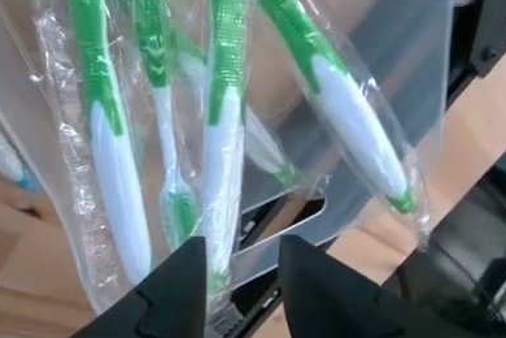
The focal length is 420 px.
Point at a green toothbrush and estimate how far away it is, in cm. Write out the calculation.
Pixel: (116, 167)
Endpoints: (87, 117), (124, 110)
Apparent size = sqrt((124 - 87)^2 + (117 - 110)^2) = 38 px
True size: about 1.1 cm
Depth = focal length * true size / apparent size = 420 * 1.1 / 38 = 12.2 cm
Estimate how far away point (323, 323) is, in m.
0.075
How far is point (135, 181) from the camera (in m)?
0.134
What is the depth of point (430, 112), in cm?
22.5
